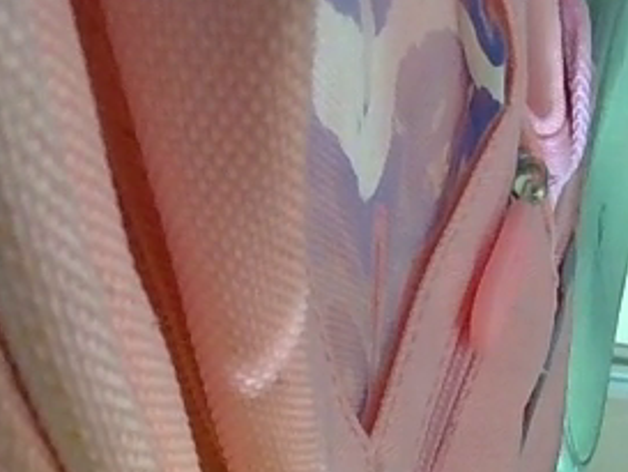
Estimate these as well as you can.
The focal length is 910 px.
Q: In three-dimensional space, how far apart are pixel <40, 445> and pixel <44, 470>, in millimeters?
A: roughly 2 millimeters
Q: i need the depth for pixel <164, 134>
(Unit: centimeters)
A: roughly 7.3 centimeters
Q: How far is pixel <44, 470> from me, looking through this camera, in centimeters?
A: roughly 6.5 centimeters
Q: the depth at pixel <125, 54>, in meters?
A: roughly 0.071 meters
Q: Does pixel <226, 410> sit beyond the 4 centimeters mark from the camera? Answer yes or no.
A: yes
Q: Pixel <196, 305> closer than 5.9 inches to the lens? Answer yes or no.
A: yes
